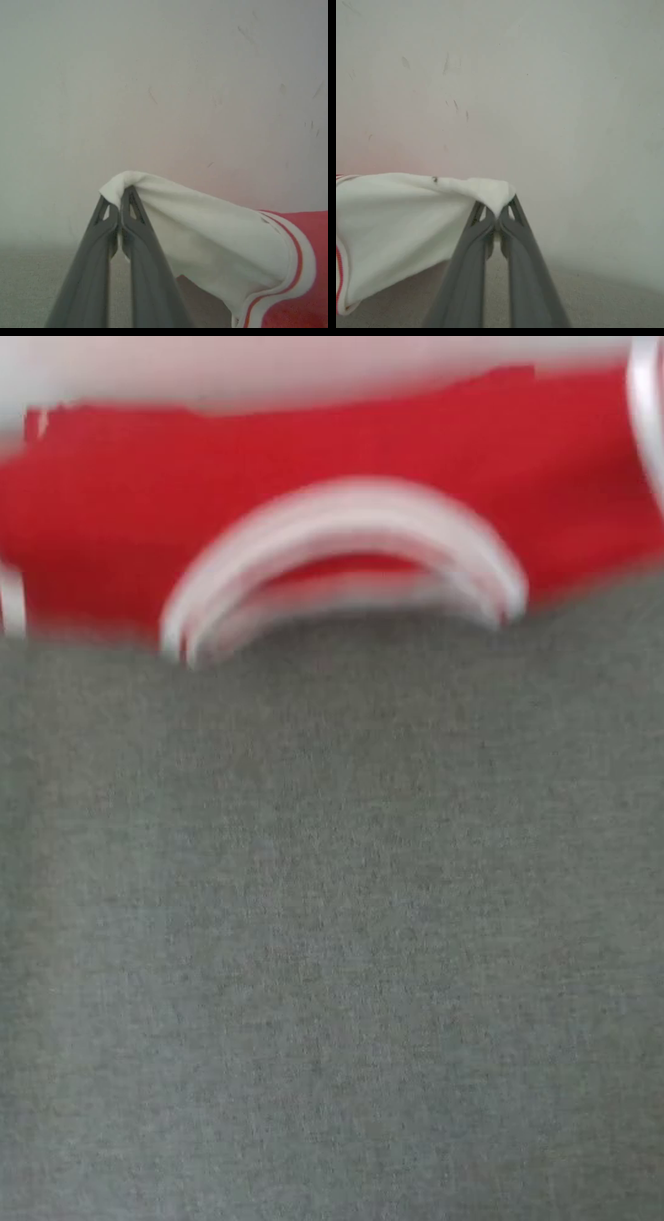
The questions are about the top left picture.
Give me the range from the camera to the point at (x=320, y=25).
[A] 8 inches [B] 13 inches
B
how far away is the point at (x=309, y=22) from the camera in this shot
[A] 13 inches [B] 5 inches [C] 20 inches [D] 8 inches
A
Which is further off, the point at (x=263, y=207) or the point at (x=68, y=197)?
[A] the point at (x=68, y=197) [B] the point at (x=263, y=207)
B
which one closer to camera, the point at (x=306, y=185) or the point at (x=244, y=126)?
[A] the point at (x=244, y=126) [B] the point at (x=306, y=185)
A
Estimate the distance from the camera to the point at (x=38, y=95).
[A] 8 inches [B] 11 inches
B
